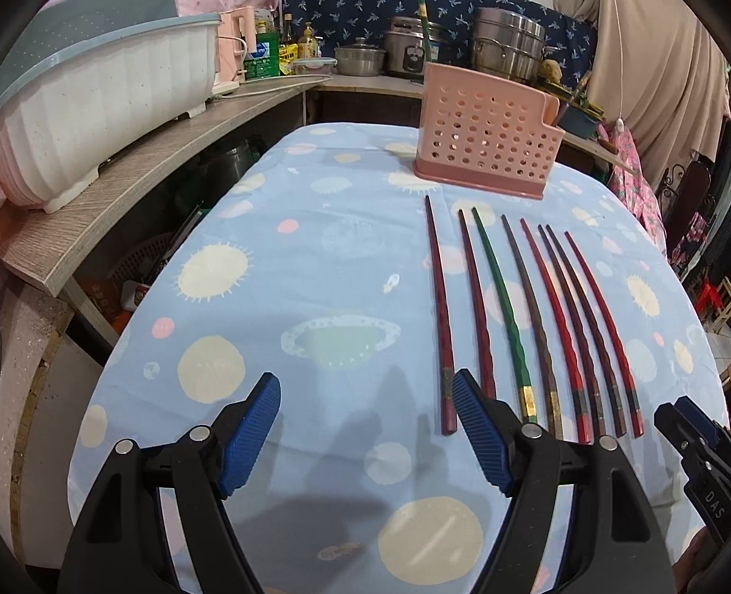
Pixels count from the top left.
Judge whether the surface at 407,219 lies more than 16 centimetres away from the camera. Yes
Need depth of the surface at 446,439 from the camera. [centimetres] Estimated at 14.0 centimetres.
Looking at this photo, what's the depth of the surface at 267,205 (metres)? Roughly 0.274 metres.
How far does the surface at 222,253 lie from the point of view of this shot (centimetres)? I'd estimate 22.6 centimetres.
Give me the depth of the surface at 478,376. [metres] About 0.165 metres from the camera.
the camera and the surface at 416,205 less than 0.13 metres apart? No
